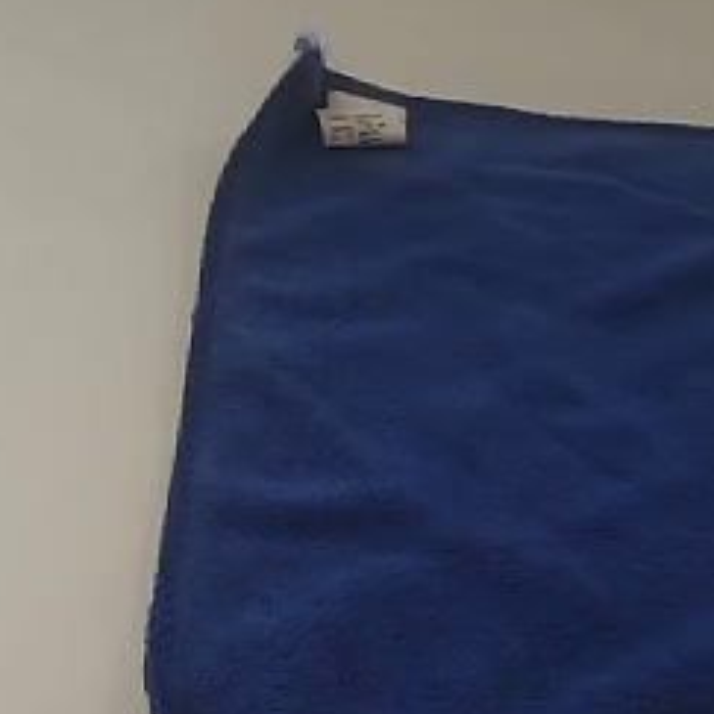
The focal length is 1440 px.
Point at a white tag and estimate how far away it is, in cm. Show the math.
Position in the image: (359, 121)
Opposite edges: (318, 119), (406, 119)
Size in the image = 406 - 318 = 88 px
Physical size ≈ 2.6 cm
Depth = focal length × physical size / size in the image = 1440 × 2.6 / 88 = 42.5 cm
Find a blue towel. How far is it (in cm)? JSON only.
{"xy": [712, 495], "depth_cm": 32.0}
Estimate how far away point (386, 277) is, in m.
0.372
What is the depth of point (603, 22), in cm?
48.6
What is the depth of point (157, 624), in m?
0.285
